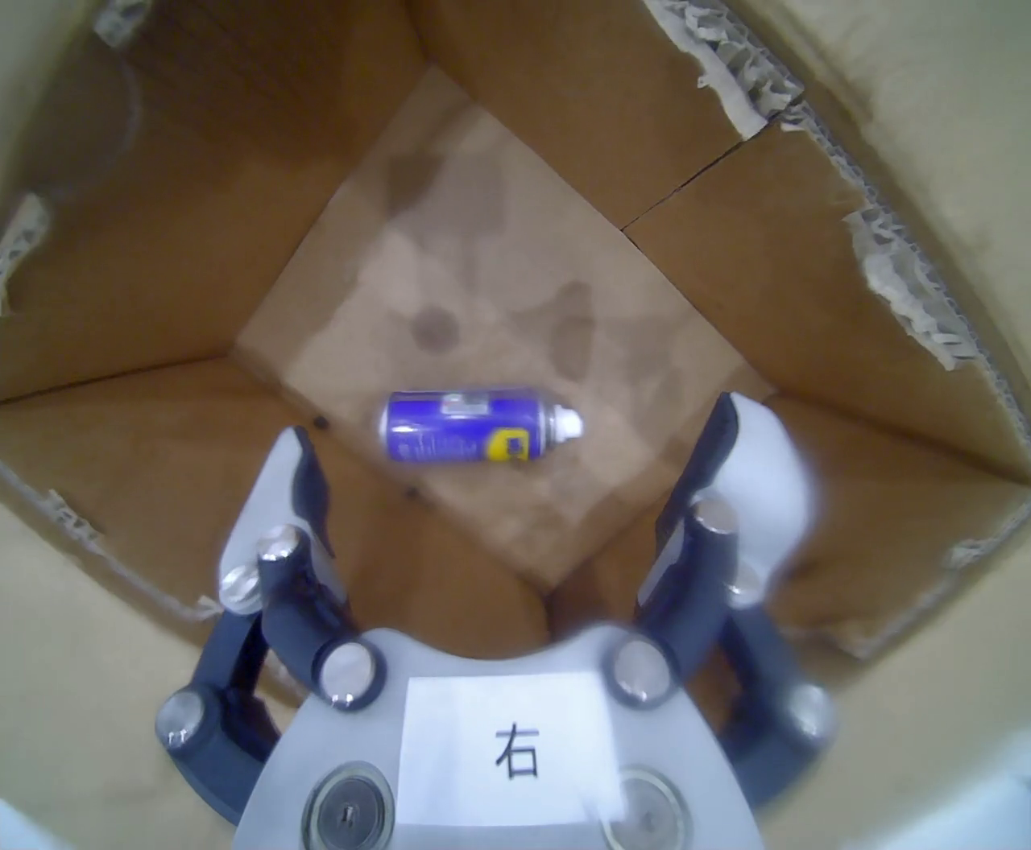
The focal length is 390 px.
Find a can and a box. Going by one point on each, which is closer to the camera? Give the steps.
Can: pixel (474, 427), depth ≈ 21.9 cm
Box: pixel (159, 240), depth ≈ 14.7 cm
Comparison: 14.7 < 21.9
Closer to the camera: box
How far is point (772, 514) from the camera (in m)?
0.073
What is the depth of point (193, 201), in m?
0.147
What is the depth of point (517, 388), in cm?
25.6
